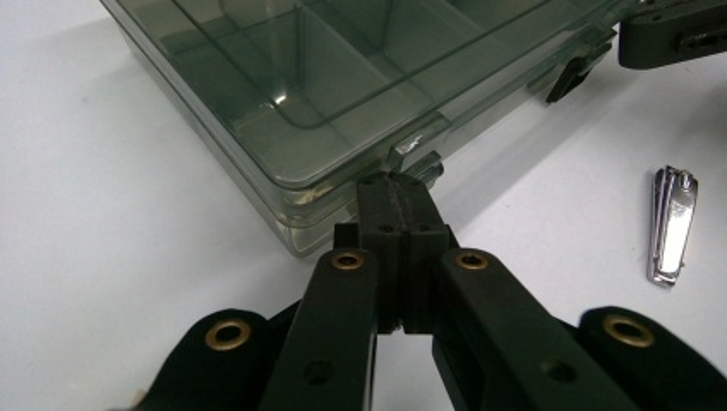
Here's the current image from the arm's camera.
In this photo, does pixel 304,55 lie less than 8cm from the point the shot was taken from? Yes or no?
no
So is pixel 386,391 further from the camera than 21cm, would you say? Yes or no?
no
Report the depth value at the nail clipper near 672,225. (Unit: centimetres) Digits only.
15.1
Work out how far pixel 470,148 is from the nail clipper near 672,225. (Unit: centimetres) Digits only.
8.7
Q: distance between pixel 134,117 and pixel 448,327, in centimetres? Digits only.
14.4
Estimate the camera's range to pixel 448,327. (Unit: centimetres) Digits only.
7.6
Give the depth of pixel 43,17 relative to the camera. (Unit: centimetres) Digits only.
16.5
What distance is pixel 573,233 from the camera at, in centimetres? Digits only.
15.0
